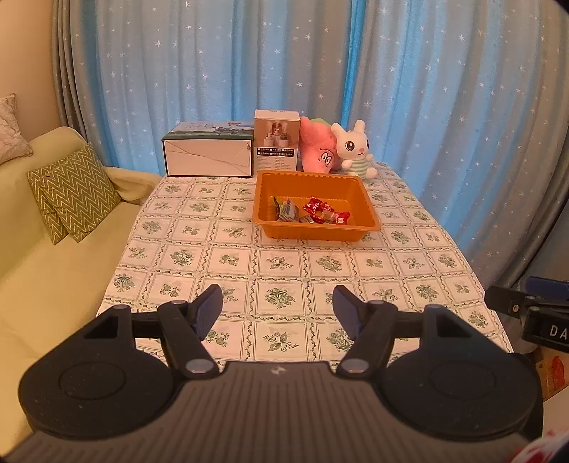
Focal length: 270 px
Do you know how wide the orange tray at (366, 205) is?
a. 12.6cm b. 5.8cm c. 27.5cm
c.

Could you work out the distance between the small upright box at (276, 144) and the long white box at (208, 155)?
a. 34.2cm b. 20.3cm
b.

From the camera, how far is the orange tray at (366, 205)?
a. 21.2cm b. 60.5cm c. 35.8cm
b.

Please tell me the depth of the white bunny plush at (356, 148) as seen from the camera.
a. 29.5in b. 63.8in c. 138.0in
a.

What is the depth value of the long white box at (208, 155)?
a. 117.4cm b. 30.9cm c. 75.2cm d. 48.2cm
c.

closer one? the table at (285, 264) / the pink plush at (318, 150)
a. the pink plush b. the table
b.

